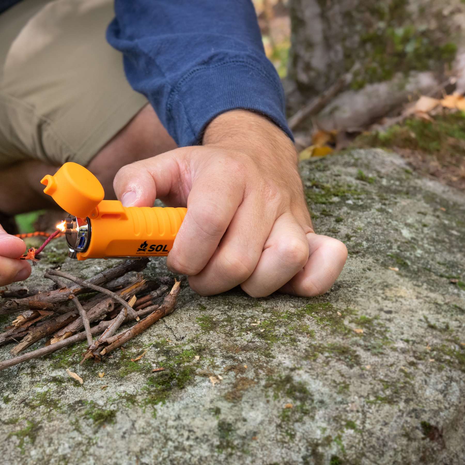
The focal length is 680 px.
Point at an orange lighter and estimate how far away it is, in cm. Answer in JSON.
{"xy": [109, 220], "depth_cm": 30.5}
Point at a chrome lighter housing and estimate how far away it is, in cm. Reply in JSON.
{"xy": [77, 235], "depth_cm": 30.7}
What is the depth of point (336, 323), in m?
0.322
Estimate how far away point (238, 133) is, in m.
0.386
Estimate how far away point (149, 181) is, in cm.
33.3
